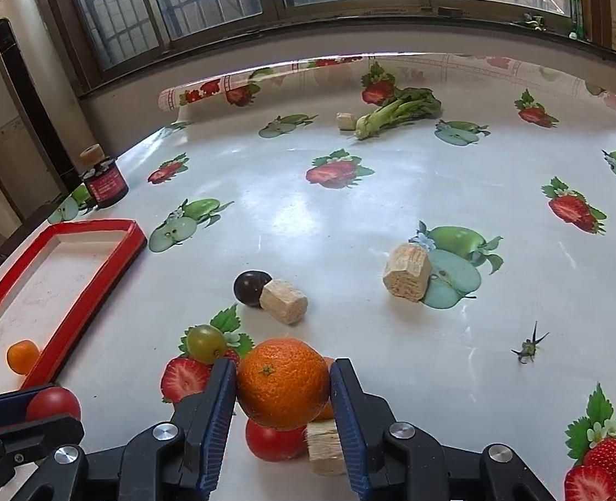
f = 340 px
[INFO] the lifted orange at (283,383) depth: 111 millimetres
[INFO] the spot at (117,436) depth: 174 millimetres
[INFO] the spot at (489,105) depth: 456 millimetres
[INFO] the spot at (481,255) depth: 243 millimetres
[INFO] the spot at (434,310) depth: 215 millimetres
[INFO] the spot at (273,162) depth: 416 millimetres
